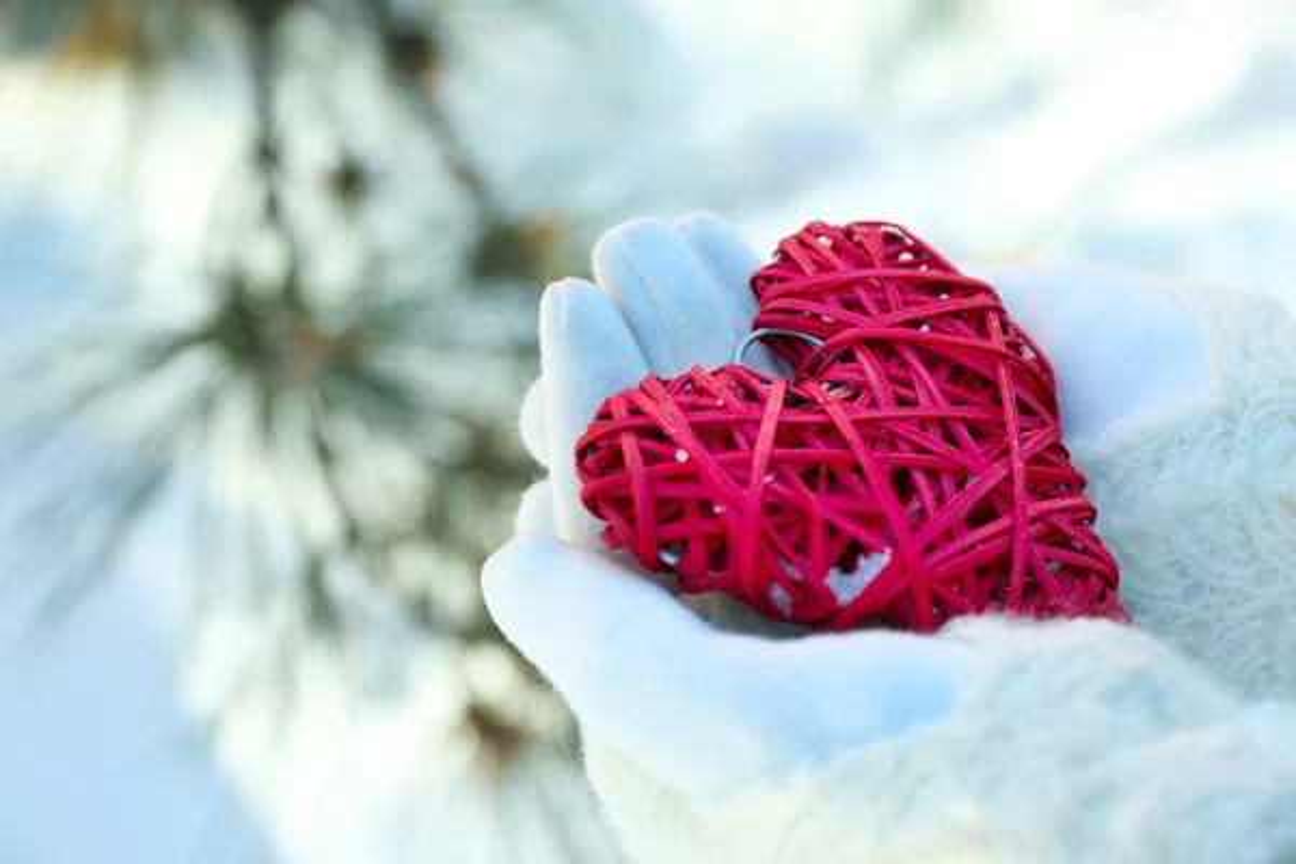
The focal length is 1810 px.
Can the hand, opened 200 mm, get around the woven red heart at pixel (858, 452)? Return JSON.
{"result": true}
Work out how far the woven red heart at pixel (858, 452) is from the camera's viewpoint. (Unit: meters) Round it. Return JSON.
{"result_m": 0.42}
